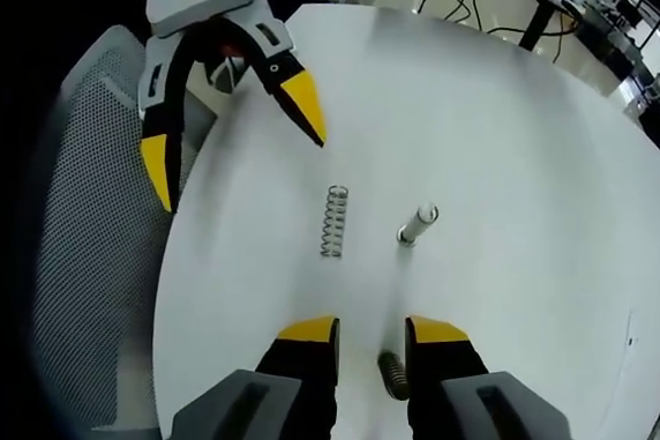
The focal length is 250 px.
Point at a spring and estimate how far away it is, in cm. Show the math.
Pixel: (335, 216)
Edges: (330, 255), (337, 186)
Size in the image = sqrt((337 - 330)**2 + (255 - 186)**2) = 69 px
Actual size ~ 5.5 cm
Distance = focal length * actual size / size in the image = 250 * 5.5 / 69 = 19.9 cm
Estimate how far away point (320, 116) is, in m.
0.146
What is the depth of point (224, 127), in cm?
21.4
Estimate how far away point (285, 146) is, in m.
0.207
